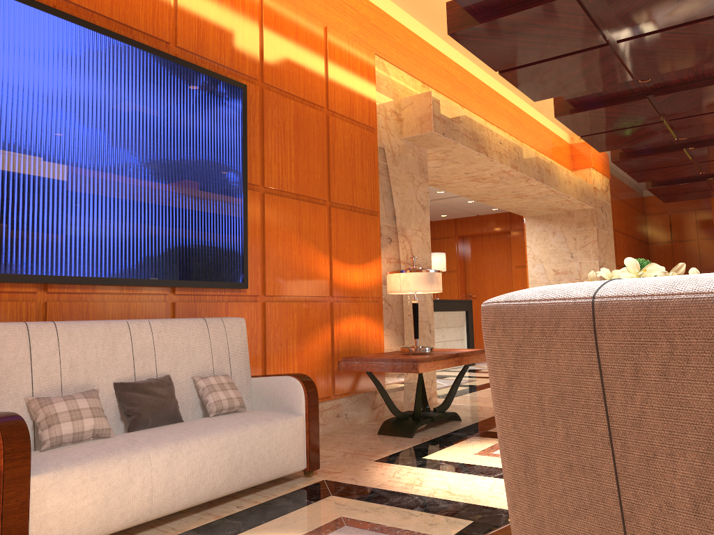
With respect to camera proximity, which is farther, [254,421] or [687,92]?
[687,92]

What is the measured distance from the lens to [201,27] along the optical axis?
4.18m

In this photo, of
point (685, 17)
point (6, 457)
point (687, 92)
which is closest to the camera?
point (6, 457)

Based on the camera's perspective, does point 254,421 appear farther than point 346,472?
No

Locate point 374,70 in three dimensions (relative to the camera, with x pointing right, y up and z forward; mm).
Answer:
(172, 1669, 5963)

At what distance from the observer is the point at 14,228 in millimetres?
2994

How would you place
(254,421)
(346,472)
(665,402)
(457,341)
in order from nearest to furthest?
1. (665,402)
2. (254,421)
3. (346,472)
4. (457,341)

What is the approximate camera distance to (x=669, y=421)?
2.28 ft

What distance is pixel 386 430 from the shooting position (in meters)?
4.81

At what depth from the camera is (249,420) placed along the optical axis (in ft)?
10.9

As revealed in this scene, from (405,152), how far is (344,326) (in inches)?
83.5

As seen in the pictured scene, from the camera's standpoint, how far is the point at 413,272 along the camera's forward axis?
485 cm

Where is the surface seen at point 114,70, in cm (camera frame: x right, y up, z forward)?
(-139, 99, 353)

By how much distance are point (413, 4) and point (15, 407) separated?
5439 mm

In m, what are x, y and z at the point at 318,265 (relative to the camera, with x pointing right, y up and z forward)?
(-0.31, -0.18, 4.98)

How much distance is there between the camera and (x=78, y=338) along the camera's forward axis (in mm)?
2982

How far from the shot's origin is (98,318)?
3370mm

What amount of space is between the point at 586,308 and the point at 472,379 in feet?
26.8

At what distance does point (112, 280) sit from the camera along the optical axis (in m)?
3.39

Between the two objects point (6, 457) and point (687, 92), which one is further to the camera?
point (687, 92)

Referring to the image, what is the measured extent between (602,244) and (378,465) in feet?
29.1

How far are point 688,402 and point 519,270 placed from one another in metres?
13.0

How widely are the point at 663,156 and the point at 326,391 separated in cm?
740
